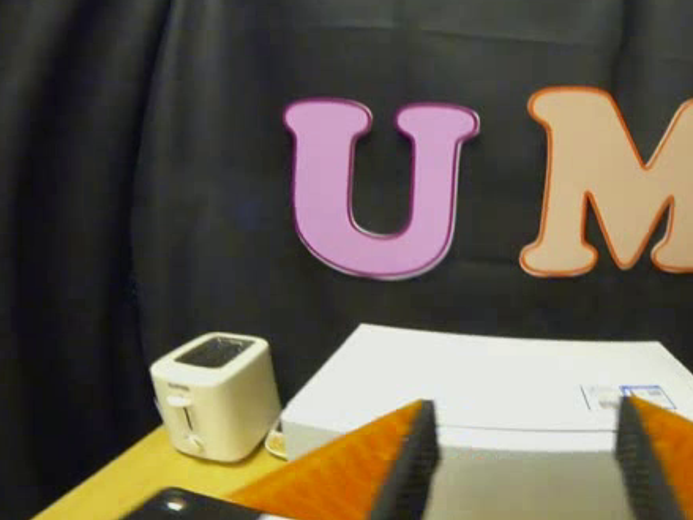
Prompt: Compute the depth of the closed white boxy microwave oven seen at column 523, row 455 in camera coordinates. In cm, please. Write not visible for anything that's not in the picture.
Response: The closed white boxy microwave oven seen at column 523, row 455 sits 36.5 cm from the camera.

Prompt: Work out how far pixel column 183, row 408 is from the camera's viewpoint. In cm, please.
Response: In this image, the depth of pixel column 183, row 408 is roughly 61.8 cm.

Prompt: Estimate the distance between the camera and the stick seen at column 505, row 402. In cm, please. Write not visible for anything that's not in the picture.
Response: not visible

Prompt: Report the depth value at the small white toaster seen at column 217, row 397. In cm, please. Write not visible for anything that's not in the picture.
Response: The small white toaster seen at column 217, row 397 lies at roughly 63.8 cm from the camera.

